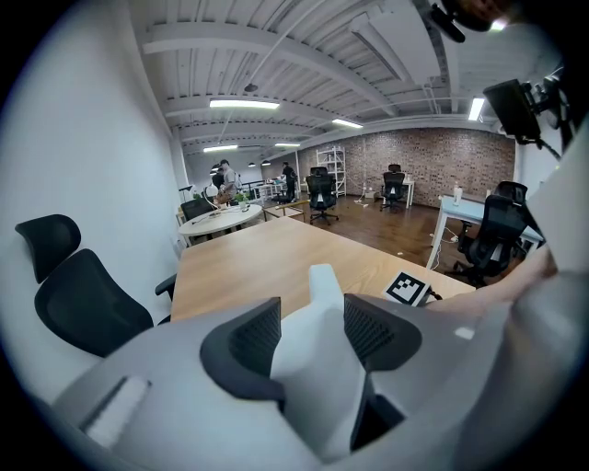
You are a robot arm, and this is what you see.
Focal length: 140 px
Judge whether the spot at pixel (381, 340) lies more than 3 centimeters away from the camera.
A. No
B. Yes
B
